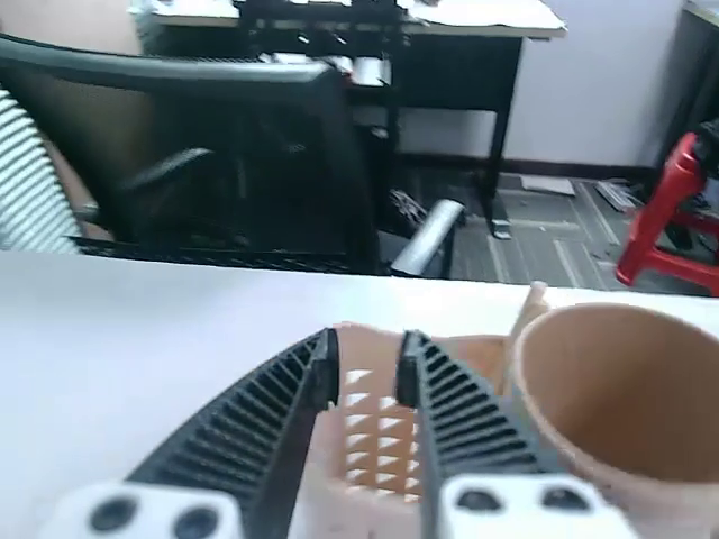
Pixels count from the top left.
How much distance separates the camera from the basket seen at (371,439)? 22.9 cm
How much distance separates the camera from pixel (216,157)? 52.9 cm
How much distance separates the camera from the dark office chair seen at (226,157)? 51.9 cm
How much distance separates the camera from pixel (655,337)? 17.9 cm
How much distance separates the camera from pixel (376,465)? 23.6 cm
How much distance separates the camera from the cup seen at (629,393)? 19.0 cm
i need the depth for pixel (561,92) 201.9 cm
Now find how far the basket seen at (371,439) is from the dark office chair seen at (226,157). 37.7 cm
